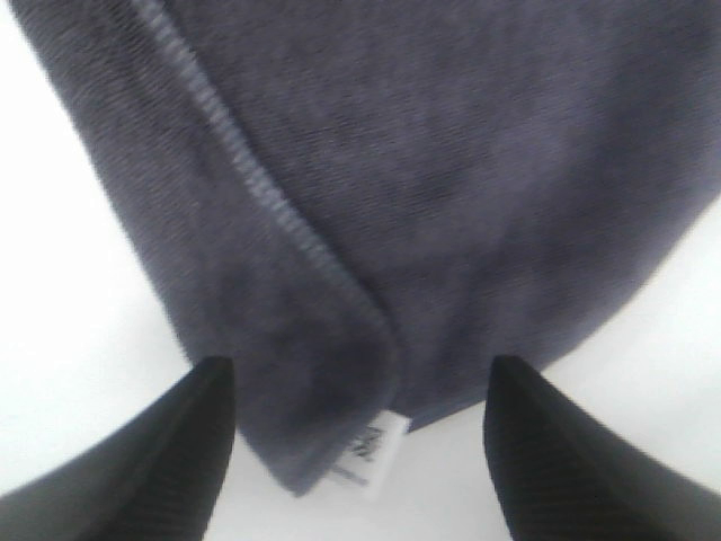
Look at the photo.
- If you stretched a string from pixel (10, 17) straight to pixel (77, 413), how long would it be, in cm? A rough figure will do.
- about 10 cm
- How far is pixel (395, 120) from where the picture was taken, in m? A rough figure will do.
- about 0.16 m
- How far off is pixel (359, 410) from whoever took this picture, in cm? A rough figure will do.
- about 16 cm
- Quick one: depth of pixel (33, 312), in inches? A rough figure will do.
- about 6 in
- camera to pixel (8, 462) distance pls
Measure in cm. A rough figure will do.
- about 15 cm
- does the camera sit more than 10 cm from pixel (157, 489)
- no
